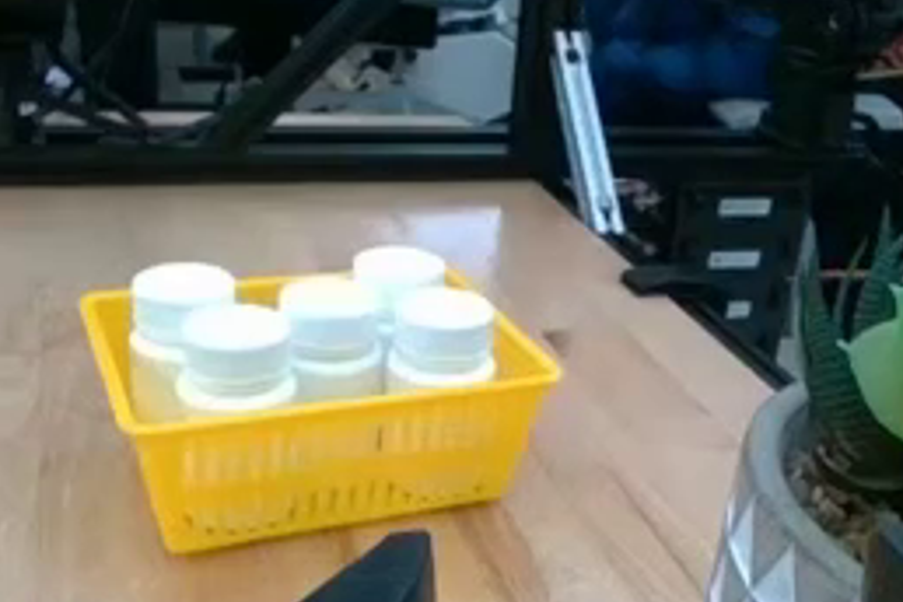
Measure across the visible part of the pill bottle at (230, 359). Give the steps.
True span ≈ 3.2 cm
Edge pixels: (187, 364), (288, 353)
Span in the image = √((288 - 187)² + (364 - 353)²) = 102 px
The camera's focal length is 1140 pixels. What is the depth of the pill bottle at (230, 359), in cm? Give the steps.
Depth = focal length × true span / span in the image = 1140 × 3.2 / 102 = 35.8 cm
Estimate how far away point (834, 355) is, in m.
0.191
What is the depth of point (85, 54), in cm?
67.8
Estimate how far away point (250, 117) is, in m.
0.693
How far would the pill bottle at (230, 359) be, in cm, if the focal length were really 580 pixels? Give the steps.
Depth = focal length × true span / span in the image = 580 × 3.2 / 102 = 18.2 cm
